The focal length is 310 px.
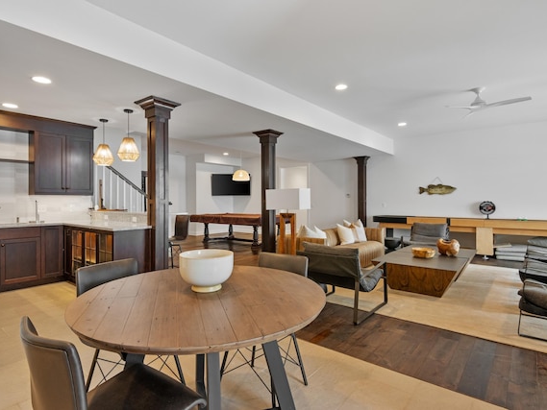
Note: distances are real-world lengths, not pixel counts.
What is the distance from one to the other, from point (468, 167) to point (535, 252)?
2405 mm

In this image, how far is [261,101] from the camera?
12.9 feet

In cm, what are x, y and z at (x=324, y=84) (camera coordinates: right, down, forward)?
(66, -157, 408)

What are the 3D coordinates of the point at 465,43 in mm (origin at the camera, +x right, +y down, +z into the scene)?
(1874, -1577, 3106)

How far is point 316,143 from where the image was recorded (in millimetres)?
6417

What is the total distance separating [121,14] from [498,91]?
15.8ft

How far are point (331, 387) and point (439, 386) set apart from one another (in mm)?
709

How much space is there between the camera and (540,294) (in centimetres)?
270

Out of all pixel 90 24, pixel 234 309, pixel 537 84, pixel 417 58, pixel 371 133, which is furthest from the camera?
pixel 371 133

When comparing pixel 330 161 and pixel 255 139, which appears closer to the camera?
pixel 255 139

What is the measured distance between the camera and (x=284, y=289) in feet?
5.31

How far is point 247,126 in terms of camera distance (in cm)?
491

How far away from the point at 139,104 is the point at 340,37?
236 centimetres

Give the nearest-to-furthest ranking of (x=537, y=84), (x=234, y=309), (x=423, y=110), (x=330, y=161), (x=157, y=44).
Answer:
(x=234, y=309) → (x=157, y=44) → (x=537, y=84) → (x=423, y=110) → (x=330, y=161)

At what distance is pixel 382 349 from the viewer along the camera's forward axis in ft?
8.47

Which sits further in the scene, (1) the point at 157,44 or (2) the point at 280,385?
(1) the point at 157,44

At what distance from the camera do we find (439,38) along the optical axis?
3003 millimetres

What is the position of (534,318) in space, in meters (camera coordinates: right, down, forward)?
(2.66, 1.16, 3.26)

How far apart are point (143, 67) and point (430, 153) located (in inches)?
269

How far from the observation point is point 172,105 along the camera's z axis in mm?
3643

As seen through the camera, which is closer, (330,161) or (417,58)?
(417,58)

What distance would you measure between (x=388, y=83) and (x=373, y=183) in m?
4.64

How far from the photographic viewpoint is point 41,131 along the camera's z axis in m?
4.61
